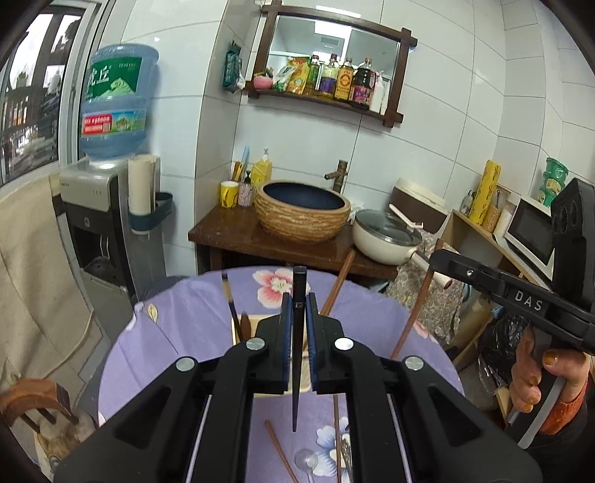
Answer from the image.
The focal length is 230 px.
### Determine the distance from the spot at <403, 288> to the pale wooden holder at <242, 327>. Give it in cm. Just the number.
72.6

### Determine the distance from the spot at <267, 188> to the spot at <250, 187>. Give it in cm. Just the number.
10.8

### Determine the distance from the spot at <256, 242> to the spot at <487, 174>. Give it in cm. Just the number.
121.6

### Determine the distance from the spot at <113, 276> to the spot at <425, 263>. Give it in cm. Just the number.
114.3

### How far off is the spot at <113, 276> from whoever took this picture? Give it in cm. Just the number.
66.2

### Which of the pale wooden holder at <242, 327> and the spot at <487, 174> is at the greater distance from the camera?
spot at <487, 174>

